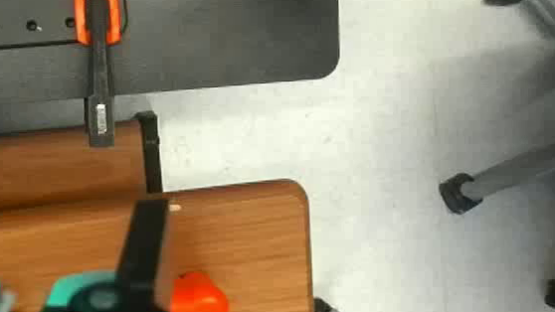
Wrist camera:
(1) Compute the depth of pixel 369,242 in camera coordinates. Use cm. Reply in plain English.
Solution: The range from the camera to pixel 369,242 is 131.2 cm.
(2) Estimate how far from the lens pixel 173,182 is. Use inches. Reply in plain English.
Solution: The estimated depth of pixel 173,182 from the camera is 47.7 in.
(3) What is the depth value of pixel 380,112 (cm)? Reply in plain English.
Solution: Seen from the camera, pixel 380,112 lies at a depth of 127.5 cm.
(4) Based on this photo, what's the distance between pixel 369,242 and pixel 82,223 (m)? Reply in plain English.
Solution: The real-world distance between pixel 369,242 and pixel 82,223 is approximately 0.897 m.
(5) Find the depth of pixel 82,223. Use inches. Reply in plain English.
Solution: Pixel 82,223 appears at a camera distance of 18.5 in.
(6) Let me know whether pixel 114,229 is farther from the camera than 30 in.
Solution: No
